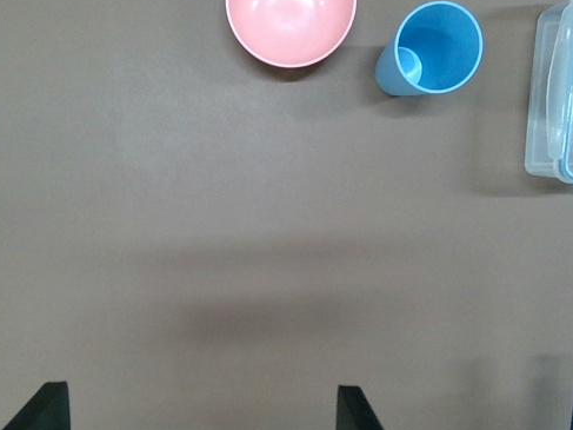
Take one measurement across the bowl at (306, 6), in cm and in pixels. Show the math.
Real size: about 13.3 cm
Endpoints: (226, 6), (355, 6)
Size in pixels = 355 - 226 = 129 px
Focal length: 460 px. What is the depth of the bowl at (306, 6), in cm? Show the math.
Distance from the camera = focal length * real size / size in pixels = 460 * 13.3 / 129 = 47.4 cm
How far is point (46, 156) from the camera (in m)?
0.534
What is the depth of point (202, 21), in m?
0.515
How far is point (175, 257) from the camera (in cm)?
55.0
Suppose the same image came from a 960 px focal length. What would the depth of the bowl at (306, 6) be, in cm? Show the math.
Distance from the camera = focal length * real size / size in pixels = 960 * 13.3 / 129 = 99.0 cm
